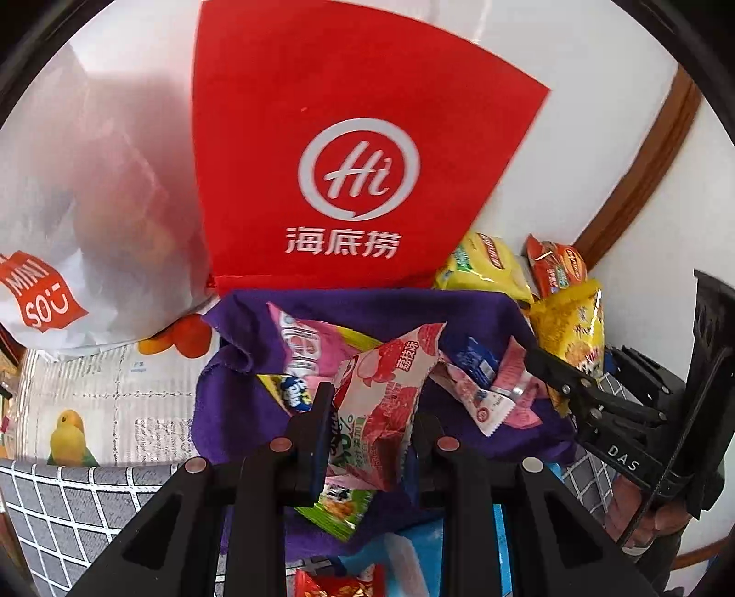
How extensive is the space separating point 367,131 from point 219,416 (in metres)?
0.213

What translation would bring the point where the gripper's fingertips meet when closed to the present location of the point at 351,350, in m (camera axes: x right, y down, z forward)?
(-0.008, -0.012, 0.074)

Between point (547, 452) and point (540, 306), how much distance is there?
0.494ft

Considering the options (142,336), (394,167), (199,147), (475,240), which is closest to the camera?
(199,147)

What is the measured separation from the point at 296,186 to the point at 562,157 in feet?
1.332

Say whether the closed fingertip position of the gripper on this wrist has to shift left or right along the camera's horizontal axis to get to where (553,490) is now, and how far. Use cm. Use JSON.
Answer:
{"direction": "right", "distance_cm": 4.9}

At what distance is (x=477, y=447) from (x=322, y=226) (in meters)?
0.238

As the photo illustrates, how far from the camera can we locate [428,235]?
0.773 feet

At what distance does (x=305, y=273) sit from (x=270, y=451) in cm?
19.3

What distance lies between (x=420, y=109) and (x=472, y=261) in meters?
0.228

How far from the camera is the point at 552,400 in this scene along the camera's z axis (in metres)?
0.146

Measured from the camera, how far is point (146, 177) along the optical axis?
154 mm

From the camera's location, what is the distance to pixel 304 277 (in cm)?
25.0

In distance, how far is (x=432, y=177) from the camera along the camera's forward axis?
185 millimetres

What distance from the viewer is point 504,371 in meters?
0.249

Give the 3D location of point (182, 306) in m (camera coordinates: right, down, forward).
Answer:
(-0.173, -0.012, 0.231)

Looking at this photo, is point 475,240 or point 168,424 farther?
point 475,240

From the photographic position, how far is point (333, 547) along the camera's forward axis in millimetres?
139

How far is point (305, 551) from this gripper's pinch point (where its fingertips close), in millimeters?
120

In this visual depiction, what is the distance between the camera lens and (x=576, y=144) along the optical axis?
0.277 metres

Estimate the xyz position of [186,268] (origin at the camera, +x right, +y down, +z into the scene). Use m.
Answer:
(-0.161, -0.046, 0.219)

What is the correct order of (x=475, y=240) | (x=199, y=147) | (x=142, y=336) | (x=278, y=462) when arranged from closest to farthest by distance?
(x=278, y=462)
(x=199, y=147)
(x=142, y=336)
(x=475, y=240)

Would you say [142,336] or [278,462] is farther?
[142,336]

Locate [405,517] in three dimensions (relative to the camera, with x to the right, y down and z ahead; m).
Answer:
(0.029, 0.134, 0.155)

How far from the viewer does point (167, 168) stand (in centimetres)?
18.3

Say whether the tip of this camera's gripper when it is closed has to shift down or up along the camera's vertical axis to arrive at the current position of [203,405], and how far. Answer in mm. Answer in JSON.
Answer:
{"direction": "down", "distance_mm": 26}
